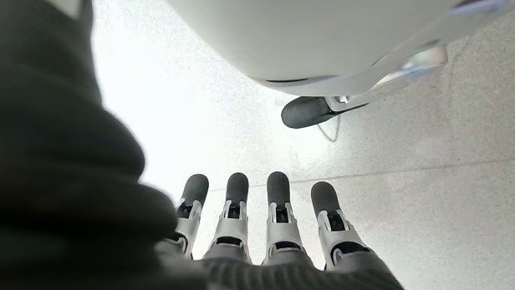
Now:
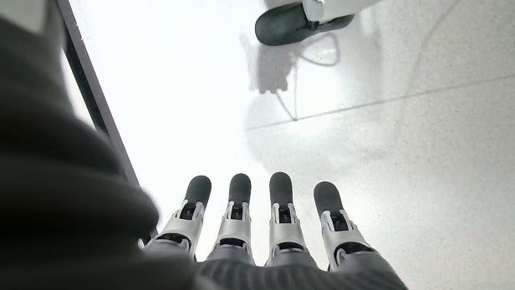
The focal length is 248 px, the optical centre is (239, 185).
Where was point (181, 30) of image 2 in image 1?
[157, 111]
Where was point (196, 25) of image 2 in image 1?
[170, 108]
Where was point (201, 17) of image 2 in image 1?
[173, 103]
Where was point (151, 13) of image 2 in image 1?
[133, 95]
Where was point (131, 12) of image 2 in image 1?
[116, 93]
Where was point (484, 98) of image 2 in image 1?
[422, 196]
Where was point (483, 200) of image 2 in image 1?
out of view
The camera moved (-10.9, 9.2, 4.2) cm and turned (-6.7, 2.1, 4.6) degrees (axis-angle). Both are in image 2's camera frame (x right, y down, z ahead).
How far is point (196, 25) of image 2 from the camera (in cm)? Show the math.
In image 1: (170, 108)
Lens distortion: small
With the camera's turn undone = (170, 108) rotated by (6.7, -2.1, -4.6) degrees = (149, 80)
Shift in y = 80 - 25 = 55 px
Pixels from centre = 80 - 185 = -105 px
Depth = (focal length * move down - pixels from centre * move ahead) / shift = (248 * 9.2 - (-105) * 4.2) / 55 = (2281.6 - (-441)) / 55 = 2722.6 / 55 = 49.5 cm
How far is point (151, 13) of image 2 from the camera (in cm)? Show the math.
In image 1: (133, 95)
Lens distortion: small
With the camera's turn undone = (133, 95) rotated by (6.7, -2.1, -4.6) degrees = (108, 69)
Shift in y = 69 - 13 = 56 px
Pixels from centre = 69 - 185 = -116 px
Depth = (focal length * move down - pixels from centre * move ahead) / shift = (248 * 9.2 - (-116) * 4.2) / 56 = (2281.6 - (-487.2)) / 56 = 2768.8 / 56 = 49.4 cm
